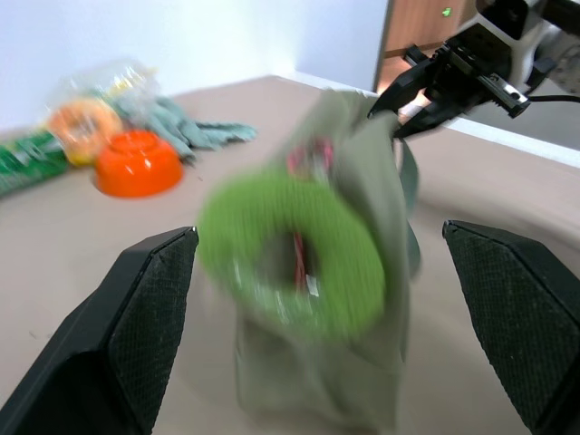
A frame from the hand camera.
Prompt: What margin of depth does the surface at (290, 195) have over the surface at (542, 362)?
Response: Roughly 6.0 cm farther from the camera.

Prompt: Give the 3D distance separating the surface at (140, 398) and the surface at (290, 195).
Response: About 7.8 cm.

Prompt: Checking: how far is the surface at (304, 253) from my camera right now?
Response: 12.7 cm or so.

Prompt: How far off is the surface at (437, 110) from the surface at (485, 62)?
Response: Close to 5.1 cm.

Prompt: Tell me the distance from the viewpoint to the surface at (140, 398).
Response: Depth: 6.5 cm.

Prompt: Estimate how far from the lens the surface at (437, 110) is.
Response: That's 30.0 cm.

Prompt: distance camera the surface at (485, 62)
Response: The depth is 28.6 cm.

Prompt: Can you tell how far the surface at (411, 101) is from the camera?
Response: Looks like 34.9 cm.

